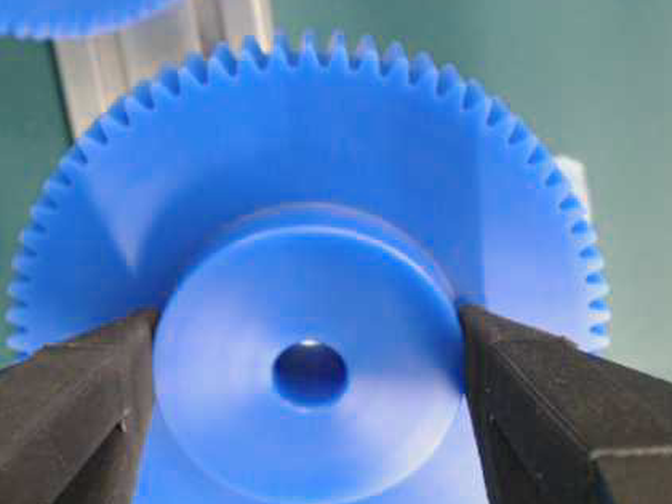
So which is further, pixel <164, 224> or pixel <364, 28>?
Pixel <364, 28>.

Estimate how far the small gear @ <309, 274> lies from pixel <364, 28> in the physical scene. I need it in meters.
0.184 metres.

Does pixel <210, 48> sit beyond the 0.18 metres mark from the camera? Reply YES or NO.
YES.

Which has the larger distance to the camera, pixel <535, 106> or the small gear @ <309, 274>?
Pixel <535, 106>.

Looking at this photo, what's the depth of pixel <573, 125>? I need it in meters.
0.327 metres.

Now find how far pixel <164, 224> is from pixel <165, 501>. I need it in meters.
0.047 metres.

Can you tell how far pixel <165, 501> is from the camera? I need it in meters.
0.170 metres.

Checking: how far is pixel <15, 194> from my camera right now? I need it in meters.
0.337 metres.

